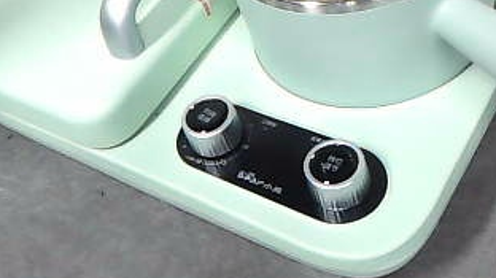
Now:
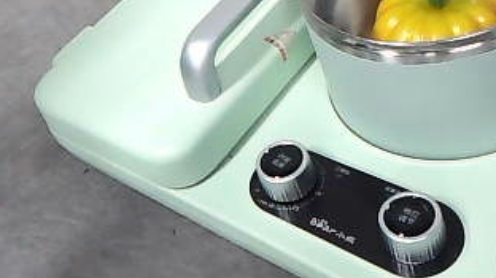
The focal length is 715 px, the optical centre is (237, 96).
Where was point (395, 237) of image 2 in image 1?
[320, 185]
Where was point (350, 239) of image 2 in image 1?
[277, 189]
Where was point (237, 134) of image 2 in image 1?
[162, 90]
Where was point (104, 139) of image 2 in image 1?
[24, 101]
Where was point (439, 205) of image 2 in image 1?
[362, 152]
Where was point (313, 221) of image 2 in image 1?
[241, 174]
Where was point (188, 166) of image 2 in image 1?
[112, 125]
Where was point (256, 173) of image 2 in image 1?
[183, 130]
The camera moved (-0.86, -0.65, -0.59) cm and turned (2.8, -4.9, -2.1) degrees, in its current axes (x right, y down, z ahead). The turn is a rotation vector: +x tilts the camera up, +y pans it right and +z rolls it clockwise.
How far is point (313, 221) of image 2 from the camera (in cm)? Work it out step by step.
Match in image 1: (241, 174)
Lens distortion: small
With the camera's turn undone = (241, 174) rotated by (-2.8, 4.9, 2.1) degrees = (299, 211)
Parallax in x = 299 − 313 = -14 px
Pixels from centre = 299 − 237 = 62 px
Depth = (focal length × move right − pixels from centre × move ahead) ÷ parallax = (715 × (-0.86) − 62 × (-0.59)) ÷ (-14) = (-614.9 − (-36.58)) ÷ (-14) = -578.32 ÷ (-14) = 41.3 cm
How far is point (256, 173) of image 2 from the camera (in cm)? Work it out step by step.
Match in image 1: (183, 130)
Lens distortion: small
With the camera's turn undone = (183, 130) rotated by (-2.8, 4.9, 2.1) degrees = (242, 164)
Parallax in x = 242 − 256 = -14 px
Pixels from centre = 242 − 237 = 5 px
Depth = (focal length × move right − pixels from centre × move ahead) ÷ parallax = (715 × (-0.86) − 5 × (-0.59)) ÷ (-14) = (-614.9 − (-2.95)) ÷ (-14) = -611.95 ÷ (-14) = 43.7 cm
